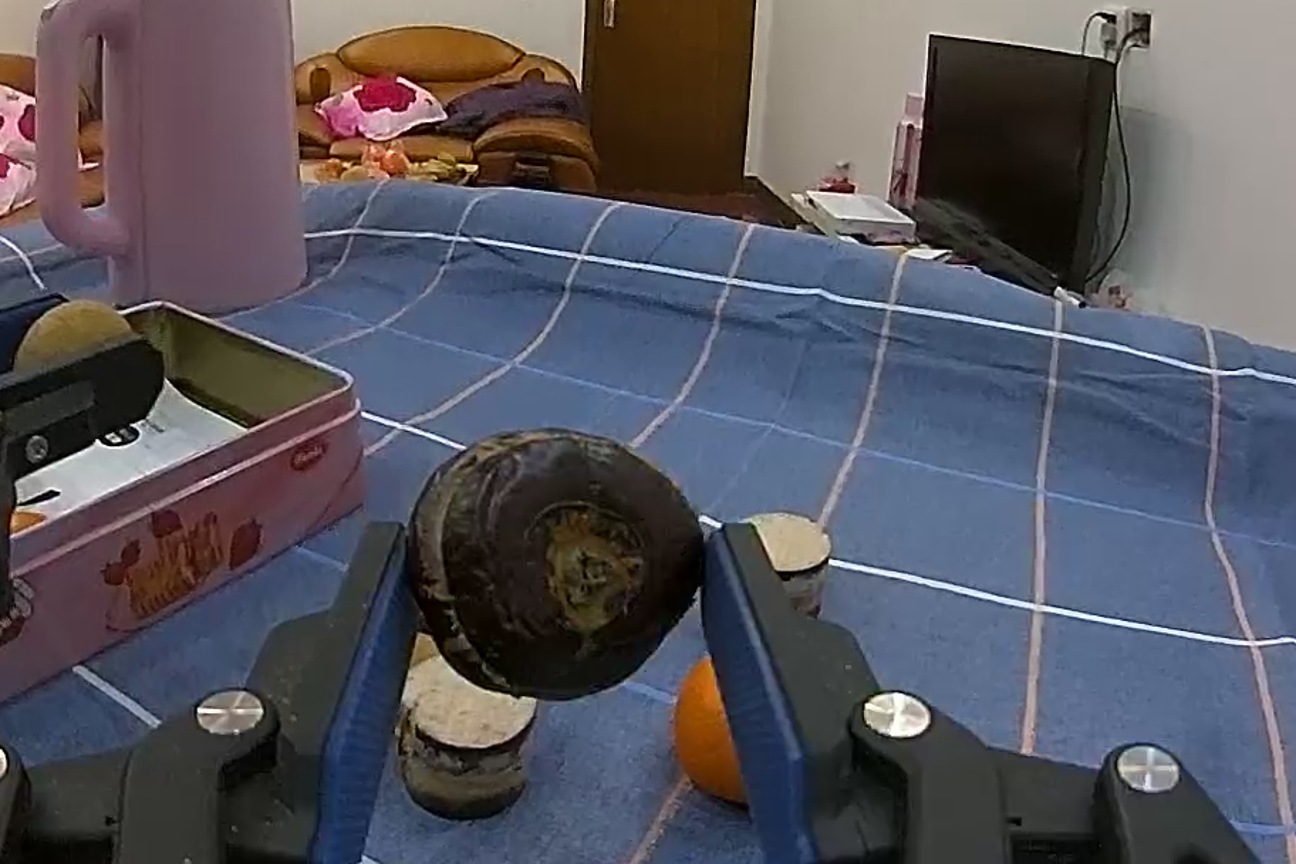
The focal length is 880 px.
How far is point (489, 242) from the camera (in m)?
0.538
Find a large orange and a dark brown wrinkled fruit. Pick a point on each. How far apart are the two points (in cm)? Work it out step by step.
Large orange: at (698, 724), depth ≈ 19.3 cm
Dark brown wrinkled fruit: at (556, 557), depth ≈ 10.8 cm
Difference in the image plane ≈ 7.6 cm
Depth difference = 19.3 - 10.8 = 8.5 cm
Straight-line distance = √(difference in the image plane² + depth difference²) = √(7.6² + 8.5²) = 11.4 cm
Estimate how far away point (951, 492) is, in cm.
34.2
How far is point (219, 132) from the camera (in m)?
0.494
